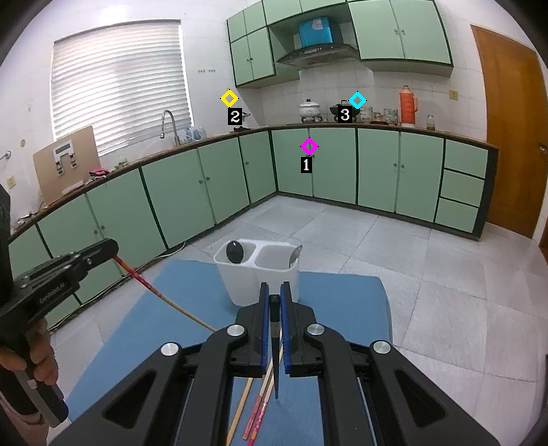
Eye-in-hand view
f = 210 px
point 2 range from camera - 7.2 ft
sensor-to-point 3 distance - 6.0 ft
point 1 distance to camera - 6.2 ft
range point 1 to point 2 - 3.9 ft
